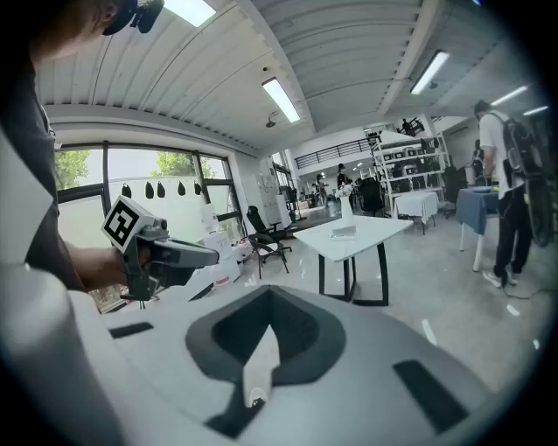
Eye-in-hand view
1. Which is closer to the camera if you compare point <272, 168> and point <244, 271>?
point <244, 271>
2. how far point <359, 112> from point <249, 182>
~3.39 meters
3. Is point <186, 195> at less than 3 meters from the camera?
yes
